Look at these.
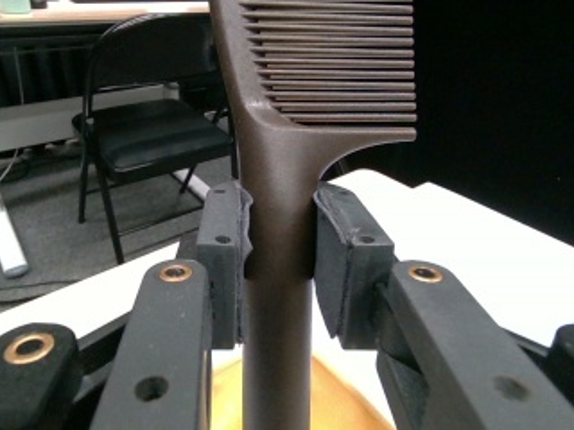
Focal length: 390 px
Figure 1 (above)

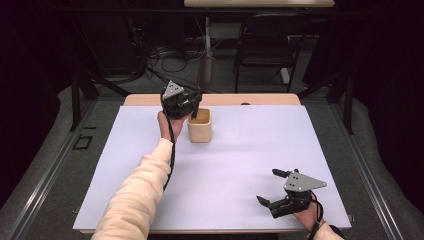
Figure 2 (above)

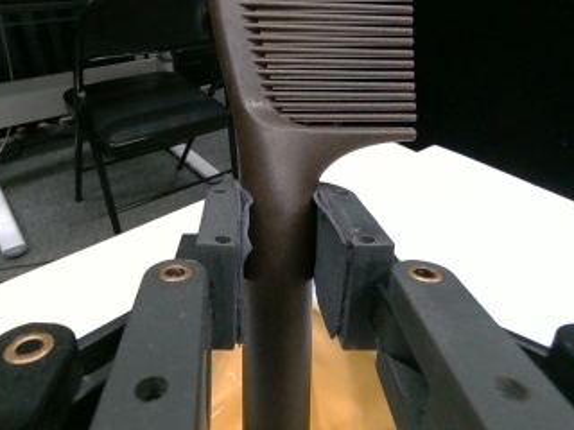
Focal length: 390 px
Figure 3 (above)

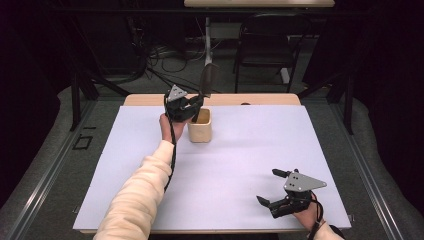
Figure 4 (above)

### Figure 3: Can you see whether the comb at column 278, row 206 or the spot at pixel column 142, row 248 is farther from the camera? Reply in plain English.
As for the comb at column 278, row 206 and the spot at pixel column 142, row 248, the farther away is the spot at pixel column 142, row 248.

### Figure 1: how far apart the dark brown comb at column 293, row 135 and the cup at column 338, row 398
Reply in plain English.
The estimated distance from the cup at column 338, row 398 to the dark brown comb at column 293, row 135 is 4.7 inches.

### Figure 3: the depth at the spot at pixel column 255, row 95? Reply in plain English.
The spot at pixel column 255, row 95 has a depth from the camera of 4.0 inches.

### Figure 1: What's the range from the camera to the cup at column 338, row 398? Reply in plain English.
The distance from the camera to the cup at column 338, row 398 is 6.5 inches.

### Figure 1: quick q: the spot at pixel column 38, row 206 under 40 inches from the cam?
No

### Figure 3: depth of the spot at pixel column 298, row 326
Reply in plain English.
The estimated depth of the spot at pixel column 298, row 326 from the camera is 4.1 inches.

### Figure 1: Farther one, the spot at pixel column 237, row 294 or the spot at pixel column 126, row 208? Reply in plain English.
Between the spot at pixel column 237, row 294 and the spot at pixel column 126, row 208, the one lying at greater depth is the spot at pixel column 126, row 208.

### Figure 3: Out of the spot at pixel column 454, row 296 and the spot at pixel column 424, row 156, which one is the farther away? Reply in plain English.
Depth comparison of the spot at pixel column 454, row 296 and the spot at pixel column 424, row 156: the farther is the spot at pixel column 424, row 156.

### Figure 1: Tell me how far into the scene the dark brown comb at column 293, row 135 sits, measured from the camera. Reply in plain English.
The z-distance from the camera to the dark brown comb at column 293, row 135 is 3.9 inches.

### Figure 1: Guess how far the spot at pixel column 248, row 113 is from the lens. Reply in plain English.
Seen from the camera, the spot at pixel column 248, row 113 lies at a depth of 3.9 inches.

